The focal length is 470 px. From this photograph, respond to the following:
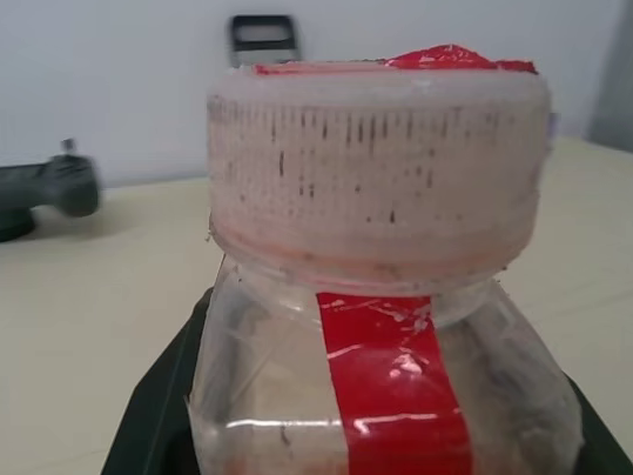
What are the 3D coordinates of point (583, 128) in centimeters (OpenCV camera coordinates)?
(48.4, -19.8, 85.6)

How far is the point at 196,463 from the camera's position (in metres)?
0.059

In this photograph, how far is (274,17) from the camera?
1.787 ft

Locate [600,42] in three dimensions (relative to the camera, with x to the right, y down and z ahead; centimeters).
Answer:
(49.0, -33.6, 81.6)

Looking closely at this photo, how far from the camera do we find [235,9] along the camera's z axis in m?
0.531

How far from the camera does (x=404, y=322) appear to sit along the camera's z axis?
62mm

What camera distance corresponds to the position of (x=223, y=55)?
542 millimetres

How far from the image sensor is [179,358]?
0.069 metres

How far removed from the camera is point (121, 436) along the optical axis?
2.43 inches

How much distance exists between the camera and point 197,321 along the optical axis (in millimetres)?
73

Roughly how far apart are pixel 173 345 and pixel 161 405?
0.011m

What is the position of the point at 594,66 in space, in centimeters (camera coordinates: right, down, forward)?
(48.6, -29.9, 82.5)

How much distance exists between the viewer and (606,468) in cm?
6.5
